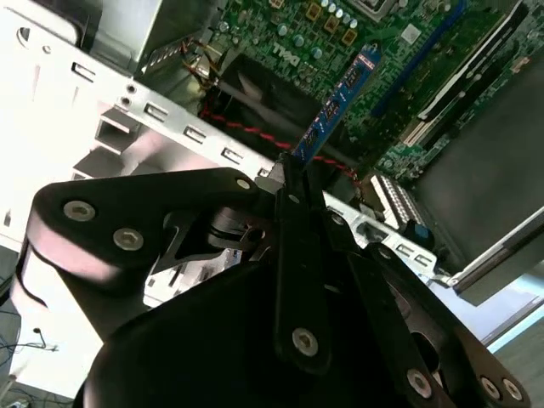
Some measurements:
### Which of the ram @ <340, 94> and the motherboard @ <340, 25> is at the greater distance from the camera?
the motherboard

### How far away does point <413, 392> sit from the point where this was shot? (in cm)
6.4cm

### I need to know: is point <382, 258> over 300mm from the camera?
no

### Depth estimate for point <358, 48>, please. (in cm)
29.2cm

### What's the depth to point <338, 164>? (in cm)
19.6cm

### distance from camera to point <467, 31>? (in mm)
239mm

